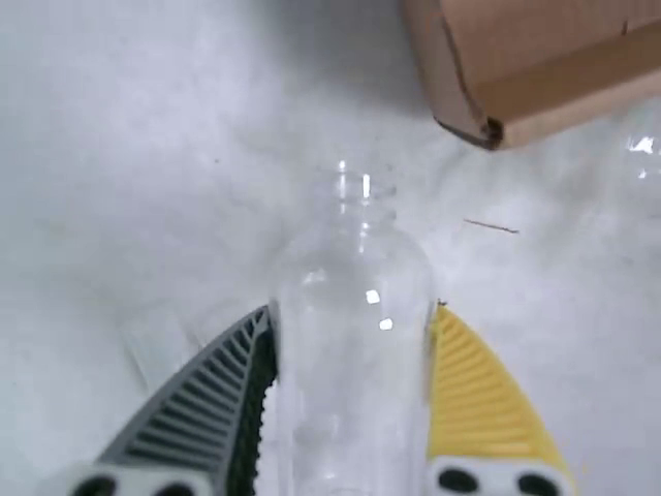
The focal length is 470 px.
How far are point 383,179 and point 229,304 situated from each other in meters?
0.064

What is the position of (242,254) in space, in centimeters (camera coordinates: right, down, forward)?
(-2.9, 0.2, 14.9)

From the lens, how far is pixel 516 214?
143 mm

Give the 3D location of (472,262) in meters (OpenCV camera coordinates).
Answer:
(0.045, 0.004, 0.148)

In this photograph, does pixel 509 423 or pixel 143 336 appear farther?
pixel 143 336

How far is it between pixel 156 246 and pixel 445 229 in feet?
0.300

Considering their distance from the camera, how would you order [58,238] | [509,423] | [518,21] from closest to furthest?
[509,423], [518,21], [58,238]

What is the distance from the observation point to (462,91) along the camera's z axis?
81 mm

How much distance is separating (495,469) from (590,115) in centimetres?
6.0

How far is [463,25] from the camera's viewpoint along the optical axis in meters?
0.123

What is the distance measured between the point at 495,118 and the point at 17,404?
0.606 feet

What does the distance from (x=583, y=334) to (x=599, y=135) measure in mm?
64

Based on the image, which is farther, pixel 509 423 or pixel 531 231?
pixel 531 231

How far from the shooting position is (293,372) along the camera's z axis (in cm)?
11.4

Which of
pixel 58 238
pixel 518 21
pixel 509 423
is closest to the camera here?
pixel 509 423

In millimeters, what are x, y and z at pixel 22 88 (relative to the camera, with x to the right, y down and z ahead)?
(-90, -47, 136)

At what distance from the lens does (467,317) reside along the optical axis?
6.07 inches

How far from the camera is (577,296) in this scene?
15.0cm

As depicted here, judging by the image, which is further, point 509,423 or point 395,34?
point 395,34

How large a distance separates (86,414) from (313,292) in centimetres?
11.1

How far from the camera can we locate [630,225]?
143 mm

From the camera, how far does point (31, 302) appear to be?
15.6 centimetres

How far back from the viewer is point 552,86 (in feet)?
0.305
